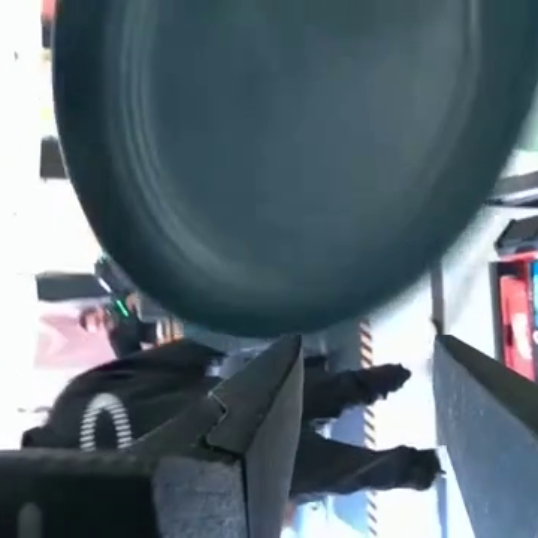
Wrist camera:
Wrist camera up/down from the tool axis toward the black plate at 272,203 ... Up
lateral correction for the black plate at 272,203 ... Left
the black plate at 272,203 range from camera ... 18.2 cm
